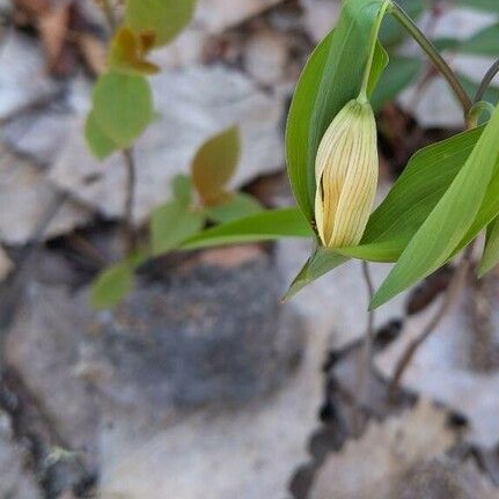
| approx. length of the drooping flower bud (mm) | 24 |
| estimated width of the drooping flower bud (mm) | 10 |
| range to the green leaf at <470, 188> (mm) | 171 |
| the green leaf at <470, 188> ↔ the drooping flower bud at <346, 175> distance (mm) | 22 |
